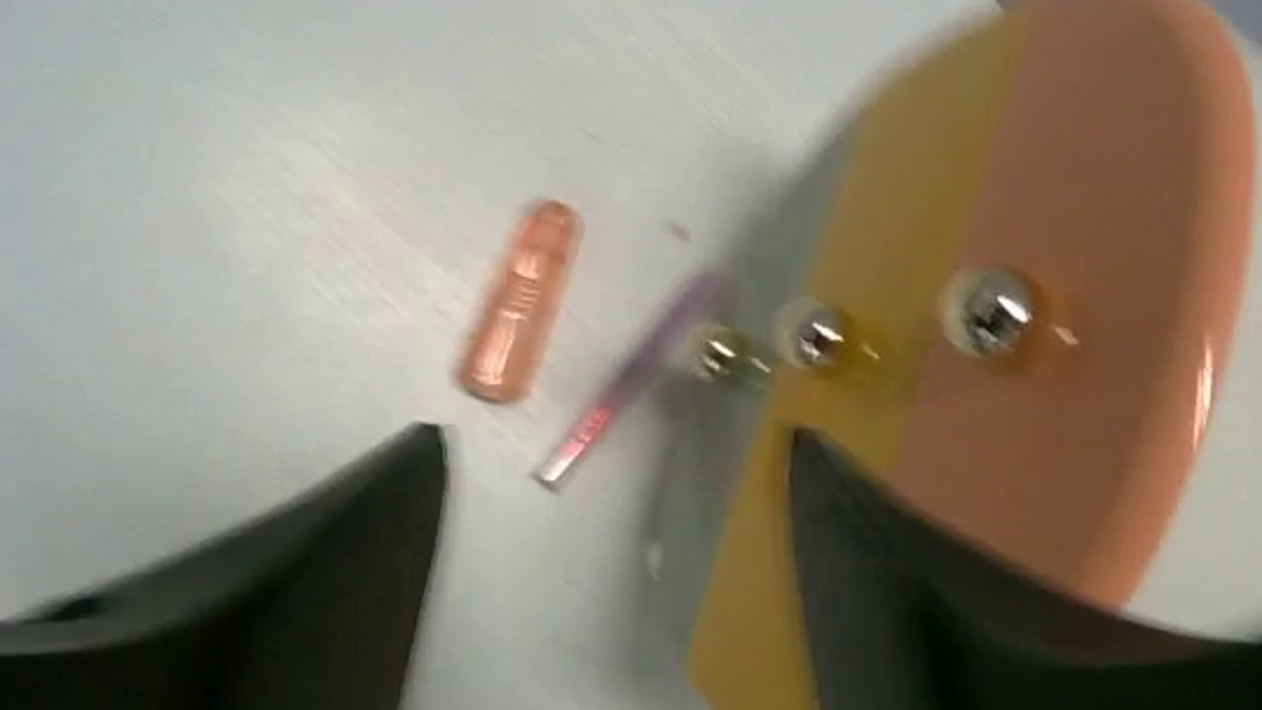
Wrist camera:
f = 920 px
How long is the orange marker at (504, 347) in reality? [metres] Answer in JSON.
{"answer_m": 0.09}
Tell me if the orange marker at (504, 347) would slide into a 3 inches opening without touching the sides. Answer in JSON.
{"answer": true}
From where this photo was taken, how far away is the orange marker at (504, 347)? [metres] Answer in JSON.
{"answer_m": 0.36}
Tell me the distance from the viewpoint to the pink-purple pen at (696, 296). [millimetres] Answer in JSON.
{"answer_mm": 403}
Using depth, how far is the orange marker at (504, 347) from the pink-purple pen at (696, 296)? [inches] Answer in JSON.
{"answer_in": 4}
